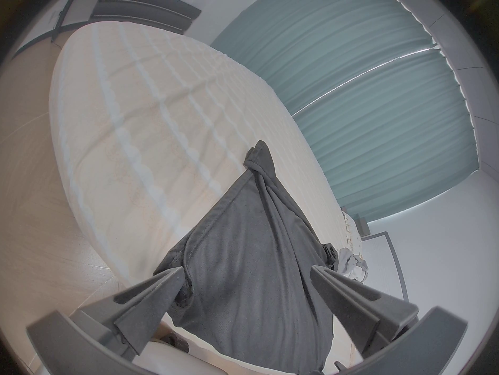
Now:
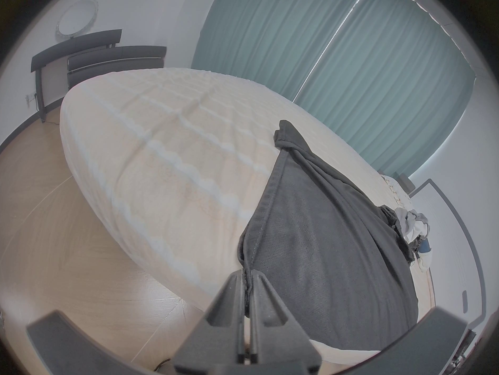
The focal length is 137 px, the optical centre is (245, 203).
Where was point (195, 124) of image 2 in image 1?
[172, 117]
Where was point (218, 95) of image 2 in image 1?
[217, 87]
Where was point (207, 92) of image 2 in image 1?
[205, 81]
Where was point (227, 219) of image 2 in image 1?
[163, 232]
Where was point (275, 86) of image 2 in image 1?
[283, 94]
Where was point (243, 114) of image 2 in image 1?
[230, 118]
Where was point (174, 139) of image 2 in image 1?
[143, 132]
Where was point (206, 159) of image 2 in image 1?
[165, 164]
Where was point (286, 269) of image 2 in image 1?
[200, 287]
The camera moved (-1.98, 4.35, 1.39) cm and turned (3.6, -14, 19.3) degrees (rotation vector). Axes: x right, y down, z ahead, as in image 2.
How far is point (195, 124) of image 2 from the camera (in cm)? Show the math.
In image 1: (172, 117)
Lens distortion: too large to triangulate
Depth by eye ≈ 19.3 cm
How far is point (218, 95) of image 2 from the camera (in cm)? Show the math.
In image 1: (217, 87)
Lens distortion: too large to triangulate
Depth by eye ≈ 32.5 cm
